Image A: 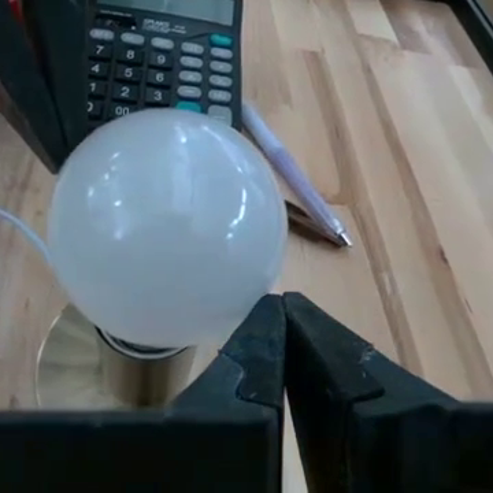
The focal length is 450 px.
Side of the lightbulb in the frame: left.
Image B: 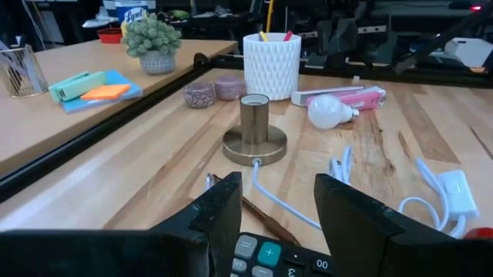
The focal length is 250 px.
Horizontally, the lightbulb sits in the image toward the right.
